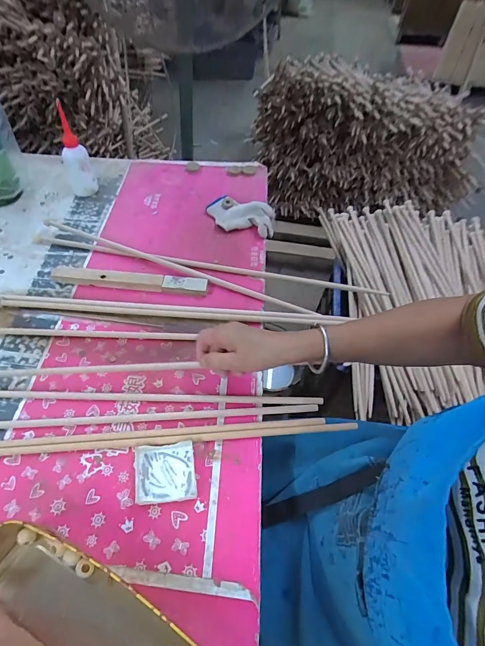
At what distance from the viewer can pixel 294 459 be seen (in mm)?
486

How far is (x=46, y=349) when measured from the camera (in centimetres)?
50.3

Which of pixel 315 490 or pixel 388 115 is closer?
pixel 315 490

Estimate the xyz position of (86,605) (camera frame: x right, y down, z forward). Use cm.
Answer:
(-16.5, 29.9, 29.0)

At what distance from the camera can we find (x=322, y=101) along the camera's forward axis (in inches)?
55.51

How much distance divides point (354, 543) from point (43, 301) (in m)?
0.590

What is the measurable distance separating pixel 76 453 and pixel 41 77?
1.249 meters

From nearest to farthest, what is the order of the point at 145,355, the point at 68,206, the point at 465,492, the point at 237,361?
the point at 465,492 < the point at 237,361 < the point at 145,355 < the point at 68,206

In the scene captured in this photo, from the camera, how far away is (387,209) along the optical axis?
1.174 metres

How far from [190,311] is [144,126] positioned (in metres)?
1.637

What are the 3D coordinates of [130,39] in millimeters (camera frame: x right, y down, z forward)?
(-613, -1446, 1869)

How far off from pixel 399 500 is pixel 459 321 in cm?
22.6

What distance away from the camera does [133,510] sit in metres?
0.363

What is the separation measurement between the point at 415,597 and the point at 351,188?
1637mm

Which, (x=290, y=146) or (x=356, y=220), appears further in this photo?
(x=290, y=146)

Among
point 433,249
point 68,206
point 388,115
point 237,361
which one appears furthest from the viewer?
point 388,115

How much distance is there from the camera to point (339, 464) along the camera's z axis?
44.3cm

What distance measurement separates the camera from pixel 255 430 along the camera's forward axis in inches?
17.43

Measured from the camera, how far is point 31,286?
59.0cm

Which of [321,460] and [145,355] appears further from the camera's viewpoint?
[145,355]

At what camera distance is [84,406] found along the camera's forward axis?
1.465 feet

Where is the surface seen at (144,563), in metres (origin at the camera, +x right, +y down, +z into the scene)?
(-0.112, 0.276, 0.329)

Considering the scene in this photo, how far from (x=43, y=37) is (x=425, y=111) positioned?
1.351 meters
